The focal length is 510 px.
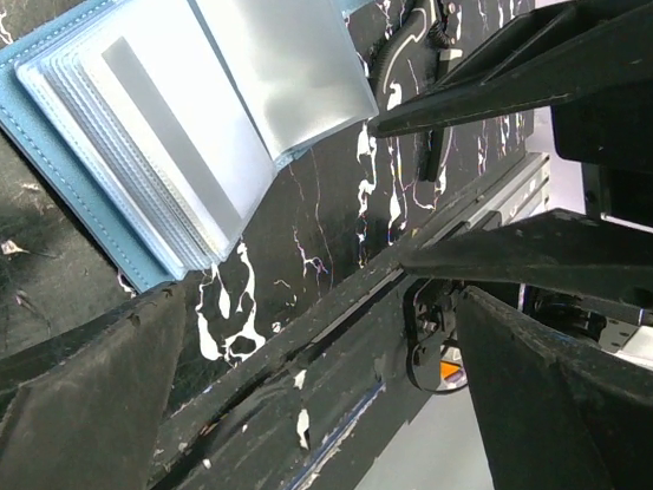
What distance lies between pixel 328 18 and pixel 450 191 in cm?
25.8

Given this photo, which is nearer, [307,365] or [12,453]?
[12,453]

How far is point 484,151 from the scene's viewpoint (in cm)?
49.7

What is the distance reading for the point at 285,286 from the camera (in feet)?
0.908

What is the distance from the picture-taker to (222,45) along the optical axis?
20.6 cm

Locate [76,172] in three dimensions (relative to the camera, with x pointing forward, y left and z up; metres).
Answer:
(0.170, 0.084, 0.024)

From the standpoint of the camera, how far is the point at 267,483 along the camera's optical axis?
290 millimetres

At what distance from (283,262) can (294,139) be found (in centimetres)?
6.7

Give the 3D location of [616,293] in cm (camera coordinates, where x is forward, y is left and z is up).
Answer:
(16.3, -9.3, -1.5)

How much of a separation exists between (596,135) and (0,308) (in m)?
0.213

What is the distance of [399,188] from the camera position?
0.366 meters

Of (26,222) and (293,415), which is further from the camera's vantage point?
(293,415)

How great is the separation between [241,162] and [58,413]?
0.487 ft

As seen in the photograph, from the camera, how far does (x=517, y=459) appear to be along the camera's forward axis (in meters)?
0.105

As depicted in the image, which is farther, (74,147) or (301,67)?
(301,67)

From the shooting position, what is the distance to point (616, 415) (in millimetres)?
70

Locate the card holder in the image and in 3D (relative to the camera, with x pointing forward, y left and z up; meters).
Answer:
[129,125], at (0.165, 0.064, 0.039)

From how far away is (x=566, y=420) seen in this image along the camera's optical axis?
0.275 ft
